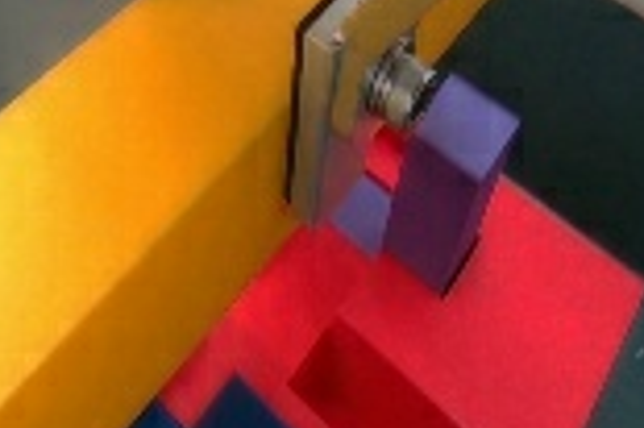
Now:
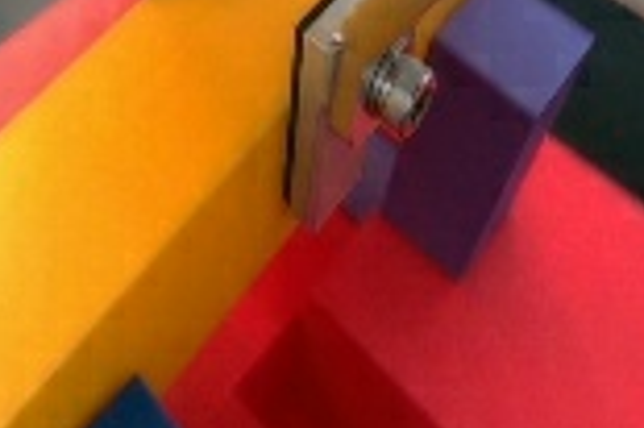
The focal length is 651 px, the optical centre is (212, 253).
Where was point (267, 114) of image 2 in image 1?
moved
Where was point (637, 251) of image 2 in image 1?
[571, 266]
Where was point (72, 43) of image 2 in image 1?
hidden
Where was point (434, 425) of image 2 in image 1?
[429, 401]
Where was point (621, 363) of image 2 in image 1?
[559, 349]
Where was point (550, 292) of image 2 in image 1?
[509, 301]
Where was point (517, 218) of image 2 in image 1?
[484, 246]
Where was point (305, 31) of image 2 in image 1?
on the gripper
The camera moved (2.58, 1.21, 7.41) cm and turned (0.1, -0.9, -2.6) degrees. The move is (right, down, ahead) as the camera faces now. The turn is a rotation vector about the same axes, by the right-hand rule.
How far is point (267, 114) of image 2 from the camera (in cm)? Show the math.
In image 1: it moved, so can't triangulate
Depth ≈ 11.7 cm
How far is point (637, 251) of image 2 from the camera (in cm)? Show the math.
In image 1: (571, 266)
Lens distortion: small
Corrected for the turn = (571, 266) rotated by (-0.1, 0.9, 2.6) degrees = (583, 284)
Shift in x = 583 − 637 = -54 px
Pixels from centre = 583 − 212 = 371 px
Depth = (focal length × move right − pixels from centre × move ahead) / shift = (651 × 2.58 − 371 × 7.41) / (-54) = (1679.58 − 2749.11) / (-54) = -1069.53 / (-54) = 19.8 cm
